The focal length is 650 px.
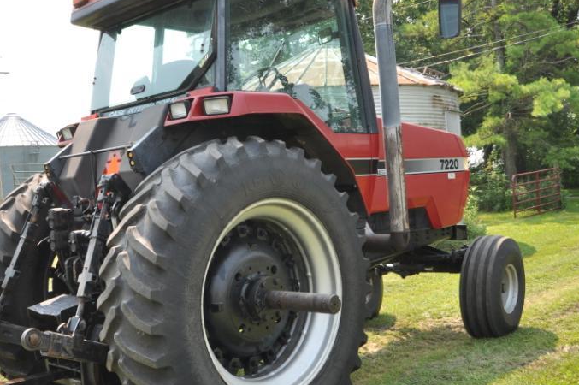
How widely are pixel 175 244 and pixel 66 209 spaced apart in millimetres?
1307

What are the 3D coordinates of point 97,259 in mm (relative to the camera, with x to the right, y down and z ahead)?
(-967, 339, 3276)

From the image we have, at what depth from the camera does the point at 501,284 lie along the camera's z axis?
5575 mm

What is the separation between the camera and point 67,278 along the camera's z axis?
12.5 feet

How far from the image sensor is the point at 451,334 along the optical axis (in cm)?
591

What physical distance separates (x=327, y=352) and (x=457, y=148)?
289cm

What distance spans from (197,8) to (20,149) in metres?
48.7

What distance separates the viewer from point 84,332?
3.12m

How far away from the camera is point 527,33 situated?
80.6 feet

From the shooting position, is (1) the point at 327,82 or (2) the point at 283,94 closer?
(2) the point at 283,94

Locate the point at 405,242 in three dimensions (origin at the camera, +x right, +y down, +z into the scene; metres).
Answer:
(0.80, 0.34, 4.52)

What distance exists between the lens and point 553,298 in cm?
718

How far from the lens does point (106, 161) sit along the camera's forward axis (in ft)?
12.7

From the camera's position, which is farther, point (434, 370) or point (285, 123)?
point (434, 370)

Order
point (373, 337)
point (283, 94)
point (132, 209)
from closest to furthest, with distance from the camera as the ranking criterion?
point (132, 209)
point (283, 94)
point (373, 337)

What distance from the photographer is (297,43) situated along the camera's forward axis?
4380 mm

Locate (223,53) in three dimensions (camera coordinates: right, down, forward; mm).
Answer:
(-384, -808, 3808)

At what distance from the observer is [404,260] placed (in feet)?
19.8

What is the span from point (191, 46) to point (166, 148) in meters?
0.74

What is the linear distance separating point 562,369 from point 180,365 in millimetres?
2869

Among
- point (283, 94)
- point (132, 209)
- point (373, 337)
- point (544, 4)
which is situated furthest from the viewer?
point (544, 4)

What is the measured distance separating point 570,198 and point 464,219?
1545cm

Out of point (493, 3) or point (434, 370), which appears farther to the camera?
point (493, 3)
